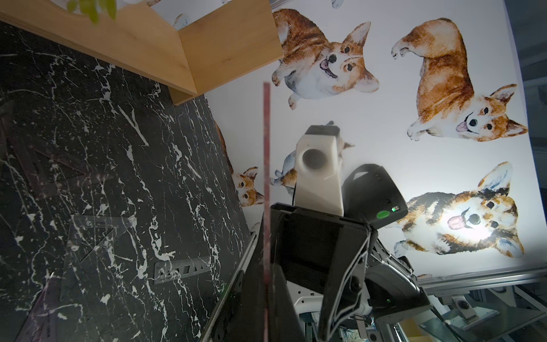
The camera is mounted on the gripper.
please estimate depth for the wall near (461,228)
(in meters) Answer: 0.654
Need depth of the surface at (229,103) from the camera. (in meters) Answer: 0.721
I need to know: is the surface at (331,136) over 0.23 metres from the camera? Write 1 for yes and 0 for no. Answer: 0
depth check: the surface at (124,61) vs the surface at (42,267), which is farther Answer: surface at (124,61)
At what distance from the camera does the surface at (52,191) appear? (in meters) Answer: 0.225
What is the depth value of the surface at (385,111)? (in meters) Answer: 0.648
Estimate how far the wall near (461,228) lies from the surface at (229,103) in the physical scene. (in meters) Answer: 0.917
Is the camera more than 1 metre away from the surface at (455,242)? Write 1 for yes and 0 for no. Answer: 0
